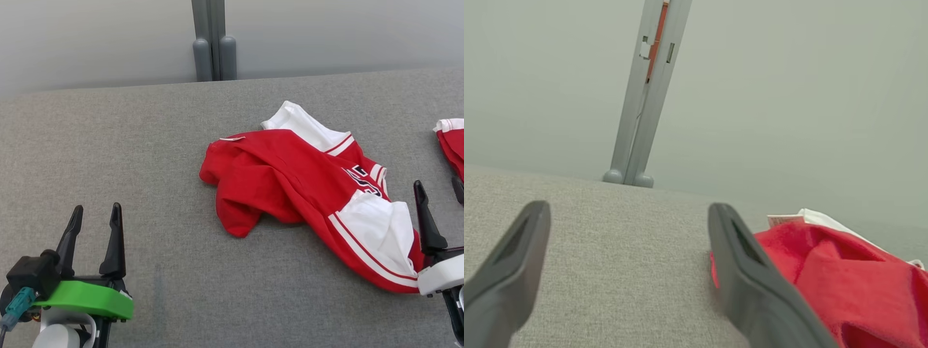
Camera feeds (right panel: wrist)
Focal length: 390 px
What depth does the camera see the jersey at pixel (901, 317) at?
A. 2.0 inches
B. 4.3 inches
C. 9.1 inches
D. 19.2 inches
C
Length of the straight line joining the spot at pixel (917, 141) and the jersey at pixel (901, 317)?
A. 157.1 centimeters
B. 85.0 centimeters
B
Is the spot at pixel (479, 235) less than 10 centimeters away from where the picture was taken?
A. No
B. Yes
A
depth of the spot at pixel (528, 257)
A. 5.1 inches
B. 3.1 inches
B
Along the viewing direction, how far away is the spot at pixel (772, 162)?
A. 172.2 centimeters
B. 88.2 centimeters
B
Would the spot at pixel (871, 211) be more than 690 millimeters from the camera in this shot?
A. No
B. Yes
B
